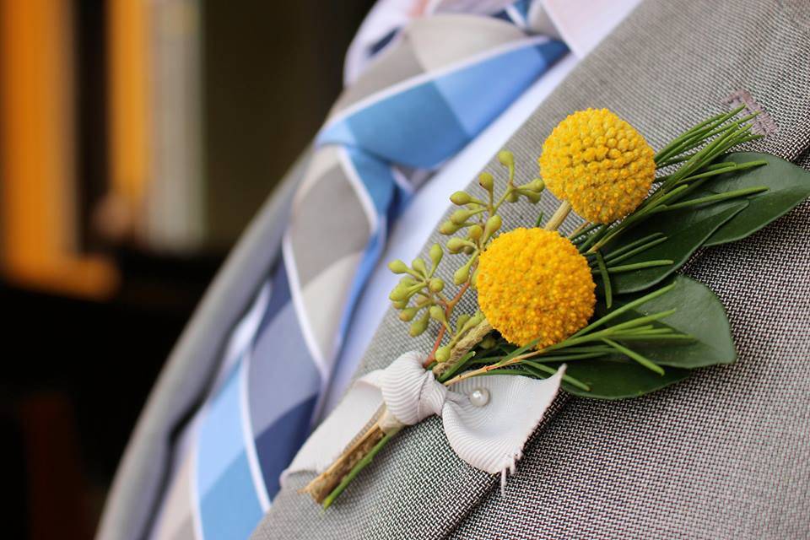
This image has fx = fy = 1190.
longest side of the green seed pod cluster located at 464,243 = 0.05 meters
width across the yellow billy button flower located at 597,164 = 0.03 meters
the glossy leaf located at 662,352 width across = 0.02 meters
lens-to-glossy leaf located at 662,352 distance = 0.28 meters
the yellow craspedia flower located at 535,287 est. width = 0.03 meters
